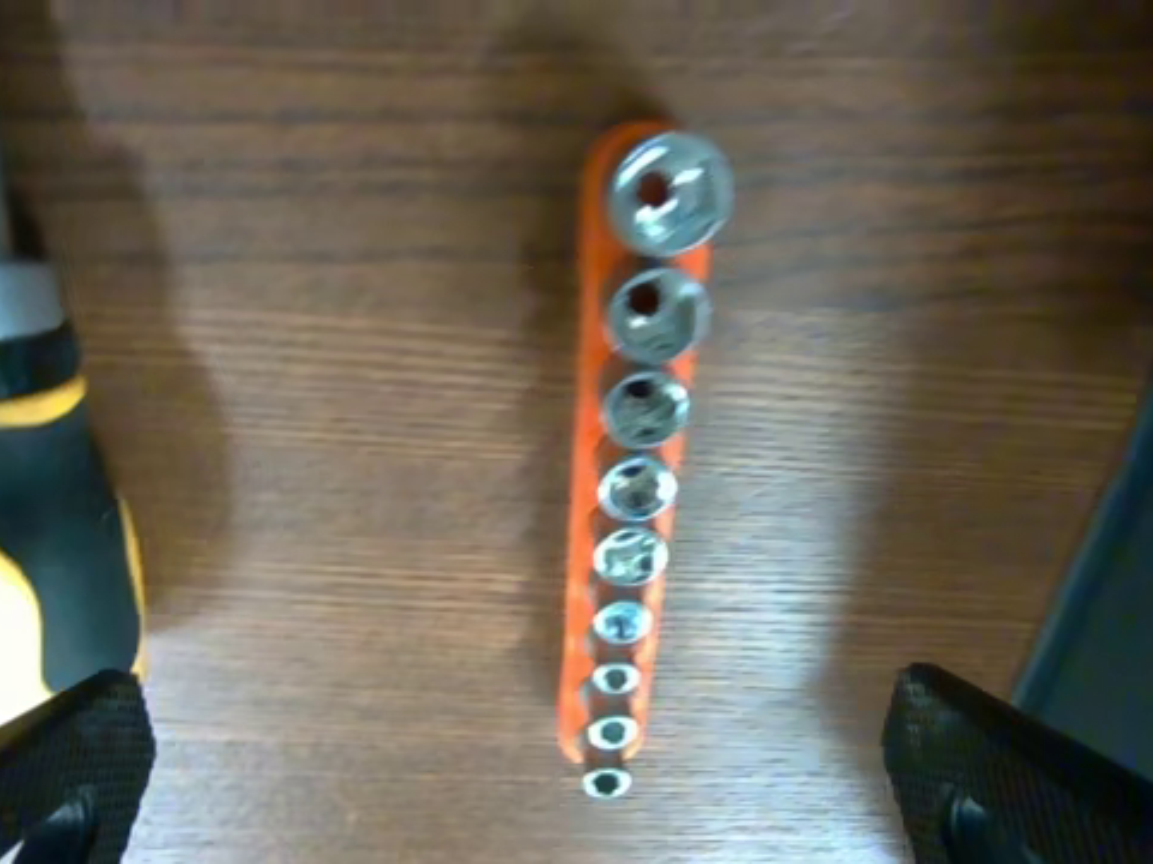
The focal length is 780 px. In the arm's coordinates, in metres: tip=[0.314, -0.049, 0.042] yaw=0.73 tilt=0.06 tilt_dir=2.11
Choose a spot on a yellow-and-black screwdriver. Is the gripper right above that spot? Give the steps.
Yellow-and-black screwdriver: at (6, 457)
Where the gripper would land: (515, 505)
Offset right in the picture ≈ -0.074 m
Offset up in the picture ≈ 0.021 m
Picture right, in the arm's axes = (cos(yaw), sin(yaw)) = (cos(0.73), sin(0.73)) = (0.745, 0.667)
Picture up, in the arm's axes = (-sin(yaw), cos(yaw)) = (-0.667, 0.745)
Move = offset right × picture right + offset up × picture up = -0.074 × (0.745, 0.667) + 0.021 × (-0.667, 0.745) = (-0.069, -0.034) m
New position = tip + move = (0.314, -0.049) + (-0.069, -0.034) = (0.245, -0.083) m
Length of the move = √((-0.069)² + (-0.034)²) = 0.077 m
Lined up (within 0.02 m)? 0.077 ≥ 0.02, so no
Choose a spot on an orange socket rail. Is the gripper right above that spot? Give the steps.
Orange socket rail: at (640, 457)
Where the gripper would land: (515, 505)
Offset right in the picture ≈ 0.019 m
Offset up in the picture ≈ 0.018 m
Picture right, in the arm's axes = (cos(yaw), sin(yaw)) = (cos(0.73), sin(0.73)) = (0.745, 0.667)
Picture up, in the arm's axes = (-sin(yaw), cos(yaw)) = (-0.667, 0.745)
Move = offset right × picture right + offset up × picture up = 0.019 × (0.745, 0.667) + 0.018 × (-0.667, 0.745) = (0.002, 0.026) m
New position = tip + move = (0.314, -0.049) + (0.002, 0.026) = (0.316, -0.023) m
Length of the move = √(0.002² + 0.026²) = 0.026 m
Lined up (within 0.02 m)? 0.026 ≥ 0.02, so no
